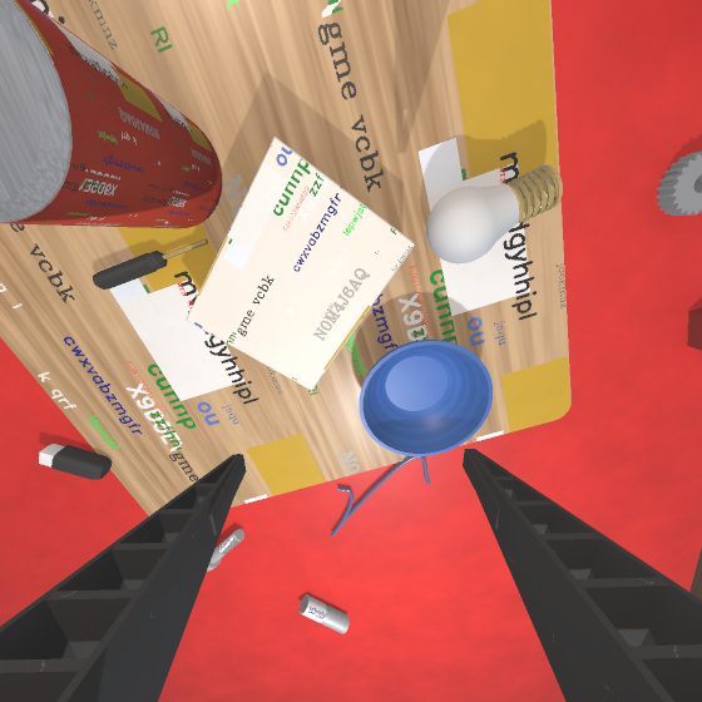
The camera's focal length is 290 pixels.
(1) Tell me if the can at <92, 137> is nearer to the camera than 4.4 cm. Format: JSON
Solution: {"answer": false}
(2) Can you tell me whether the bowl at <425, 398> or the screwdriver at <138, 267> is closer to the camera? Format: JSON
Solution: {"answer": "screwdriver"}
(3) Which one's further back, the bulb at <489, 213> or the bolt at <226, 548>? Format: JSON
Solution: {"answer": "bolt"}
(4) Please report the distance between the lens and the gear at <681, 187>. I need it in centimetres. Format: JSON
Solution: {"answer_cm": 19.0}
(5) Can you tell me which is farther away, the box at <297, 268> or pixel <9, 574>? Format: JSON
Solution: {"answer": "pixel <9, 574>"}
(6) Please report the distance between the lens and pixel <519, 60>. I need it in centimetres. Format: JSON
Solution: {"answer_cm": 17.2}
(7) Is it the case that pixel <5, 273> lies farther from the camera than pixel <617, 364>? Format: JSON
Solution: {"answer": false}
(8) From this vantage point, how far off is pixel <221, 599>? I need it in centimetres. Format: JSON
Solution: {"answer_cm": 35.9}
